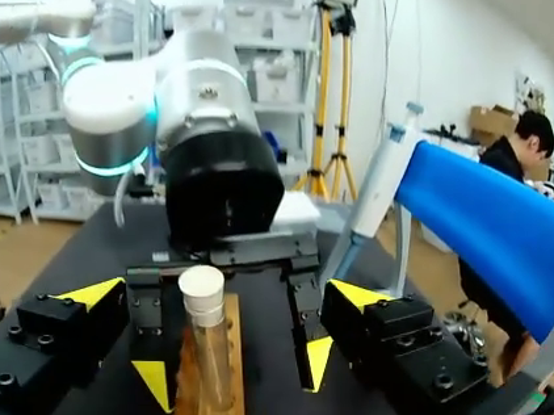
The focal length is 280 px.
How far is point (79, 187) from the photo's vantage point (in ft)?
5.718

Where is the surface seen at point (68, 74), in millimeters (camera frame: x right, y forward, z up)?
(-332, 318, 217)

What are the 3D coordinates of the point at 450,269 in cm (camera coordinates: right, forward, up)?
(134.0, 176.6, -48.5)

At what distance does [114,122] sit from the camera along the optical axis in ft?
0.734

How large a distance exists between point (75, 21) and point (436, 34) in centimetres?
313.2

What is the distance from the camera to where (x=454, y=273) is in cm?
172.5

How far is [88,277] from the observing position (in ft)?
1.289

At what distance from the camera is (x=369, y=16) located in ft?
6.577

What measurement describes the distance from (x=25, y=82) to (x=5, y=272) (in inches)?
67.82

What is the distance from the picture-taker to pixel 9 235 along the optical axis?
4.919ft

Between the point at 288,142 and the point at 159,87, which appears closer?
the point at 159,87

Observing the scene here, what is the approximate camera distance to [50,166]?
159.2cm

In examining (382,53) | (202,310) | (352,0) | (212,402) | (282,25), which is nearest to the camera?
(202,310)

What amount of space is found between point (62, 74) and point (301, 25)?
5.232ft

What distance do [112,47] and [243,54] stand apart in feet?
3.182

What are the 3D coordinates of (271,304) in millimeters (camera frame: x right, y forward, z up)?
(-5, 410, -149)

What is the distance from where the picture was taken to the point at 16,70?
48.38 inches

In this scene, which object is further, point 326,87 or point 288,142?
point 288,142

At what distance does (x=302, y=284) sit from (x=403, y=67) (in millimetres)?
2780

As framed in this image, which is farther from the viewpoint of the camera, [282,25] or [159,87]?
[282,25]

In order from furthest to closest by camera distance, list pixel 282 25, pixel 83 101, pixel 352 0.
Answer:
pixel 282 25 > pixel 352 0 > pixel 83 101

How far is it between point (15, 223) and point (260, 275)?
2614mm

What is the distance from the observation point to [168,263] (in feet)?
0.573
